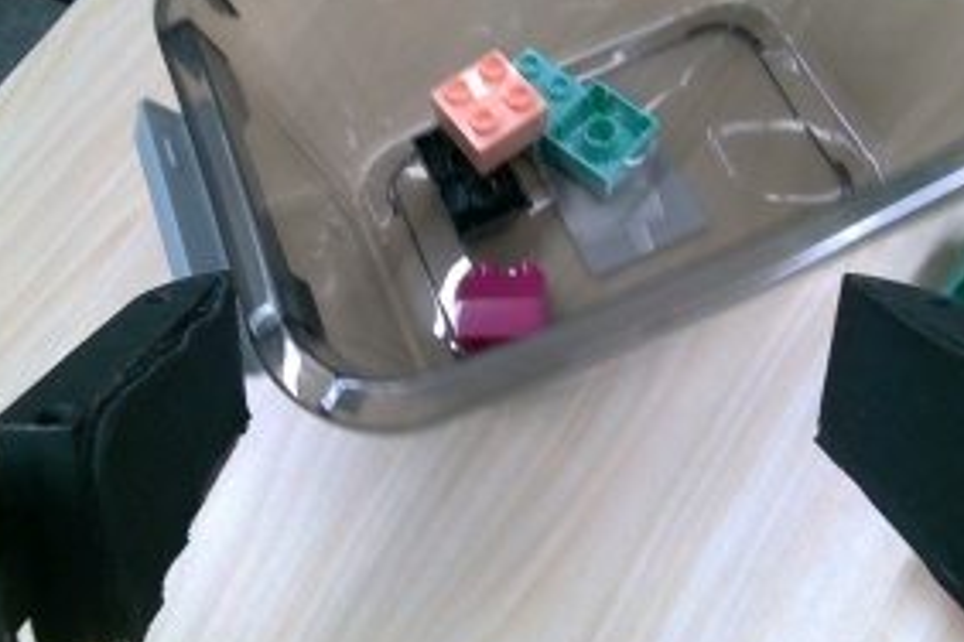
Hey, how wide's the salmon-orange square brick? Roughly is fine.
Answer:
0.03 m.
